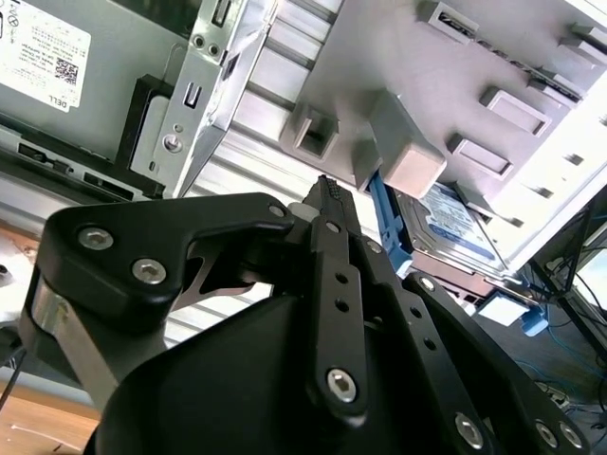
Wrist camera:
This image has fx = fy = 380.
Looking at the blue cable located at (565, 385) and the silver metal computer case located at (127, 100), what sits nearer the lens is the silver metal computer case.
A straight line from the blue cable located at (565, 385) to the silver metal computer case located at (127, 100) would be 2.24 m long.
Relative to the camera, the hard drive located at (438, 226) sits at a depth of 0.27 m.
